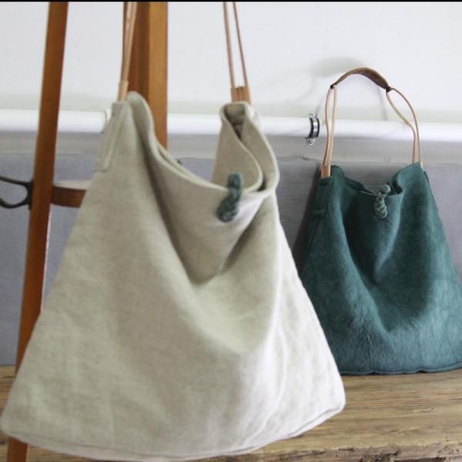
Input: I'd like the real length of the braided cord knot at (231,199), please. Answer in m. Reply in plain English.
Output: I'd put the braided cord knot at (231,199) at 0.06m.
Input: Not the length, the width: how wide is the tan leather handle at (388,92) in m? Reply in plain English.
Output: 0.17m or so.
